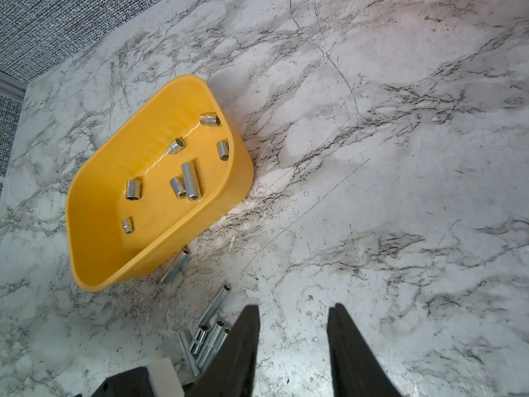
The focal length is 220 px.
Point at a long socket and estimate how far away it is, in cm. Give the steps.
Location: (224, 288)
Edges: (201, 325), (227, 285)
Size in the image = √((227 − 201)² + (325 − 285)²) = 48 px
True size ≈ 5.3 cm
Distance = focal length × true size ÷ size in the image = 220 × 5.3 ÷ 48 = 24.3 cm
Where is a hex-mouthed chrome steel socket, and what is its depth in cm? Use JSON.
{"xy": [178, 186], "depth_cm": 29.4}
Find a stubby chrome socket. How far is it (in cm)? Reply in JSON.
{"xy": [134, 185], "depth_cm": 32.7}
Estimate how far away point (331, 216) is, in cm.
23.6
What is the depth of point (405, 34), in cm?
25.2
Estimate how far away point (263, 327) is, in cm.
23.5
